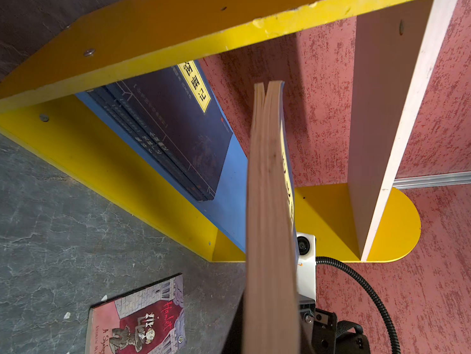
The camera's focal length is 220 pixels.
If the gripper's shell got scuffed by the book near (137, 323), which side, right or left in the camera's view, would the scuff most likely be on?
left
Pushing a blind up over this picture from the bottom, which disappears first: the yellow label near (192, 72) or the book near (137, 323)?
the book
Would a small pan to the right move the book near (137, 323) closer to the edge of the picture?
yes
